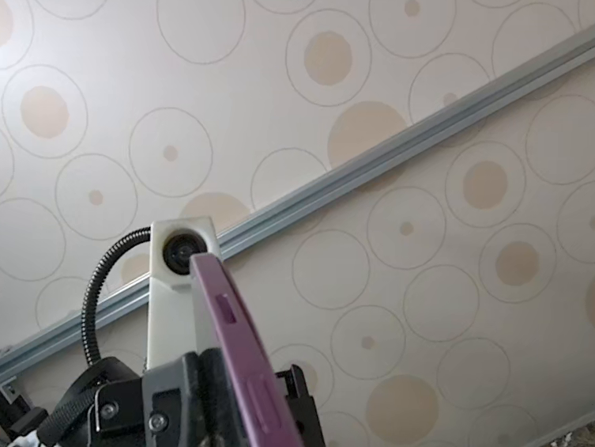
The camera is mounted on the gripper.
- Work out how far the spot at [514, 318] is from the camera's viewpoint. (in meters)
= 0.718
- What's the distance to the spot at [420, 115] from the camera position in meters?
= 0.663
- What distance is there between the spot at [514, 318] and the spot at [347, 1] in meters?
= 0.445
